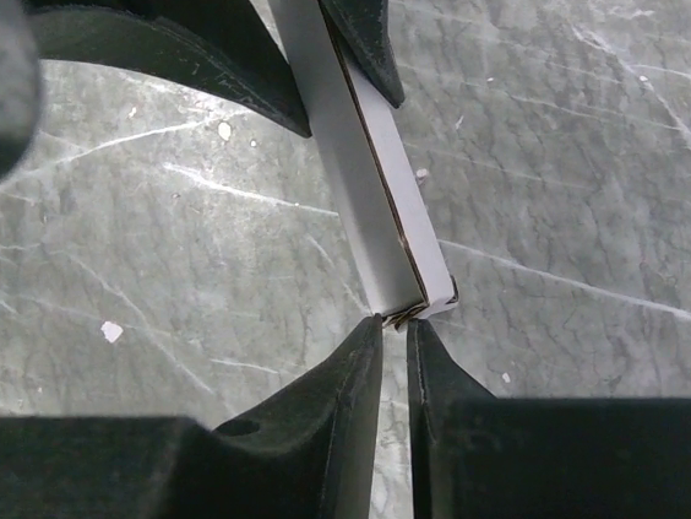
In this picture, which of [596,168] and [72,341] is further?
[72,341]

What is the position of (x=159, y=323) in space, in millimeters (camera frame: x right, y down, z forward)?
(-84, 29, 258)

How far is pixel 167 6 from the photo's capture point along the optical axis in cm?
10.5

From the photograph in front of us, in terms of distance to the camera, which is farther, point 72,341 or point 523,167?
point 72,341

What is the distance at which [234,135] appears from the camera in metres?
0.258

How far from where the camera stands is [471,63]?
241 mm

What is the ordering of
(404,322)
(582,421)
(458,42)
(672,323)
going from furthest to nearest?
(458,42)
(672,323)
(404,322)
(582,421)

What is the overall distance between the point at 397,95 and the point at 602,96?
0.396ft

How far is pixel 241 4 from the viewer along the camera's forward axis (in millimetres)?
145

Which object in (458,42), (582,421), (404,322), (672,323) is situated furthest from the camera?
(458,42)

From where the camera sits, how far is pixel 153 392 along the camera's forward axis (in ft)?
0.838

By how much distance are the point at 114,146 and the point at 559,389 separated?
23.5 centimetres

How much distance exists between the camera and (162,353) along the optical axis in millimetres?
256

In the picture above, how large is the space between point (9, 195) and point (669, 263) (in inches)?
12.20

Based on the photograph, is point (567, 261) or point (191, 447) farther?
point (567, 261)

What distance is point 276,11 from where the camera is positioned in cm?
16.8

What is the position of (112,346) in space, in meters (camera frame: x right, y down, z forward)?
(-0.107, 0.040, 0.261)

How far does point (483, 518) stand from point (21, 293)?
0.289 m

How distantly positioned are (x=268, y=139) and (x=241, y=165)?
0.68 inches

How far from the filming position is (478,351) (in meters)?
0.230

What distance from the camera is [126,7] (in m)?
0.096

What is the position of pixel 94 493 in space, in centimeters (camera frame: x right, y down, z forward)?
(-1.5, 1.4, 3.3)
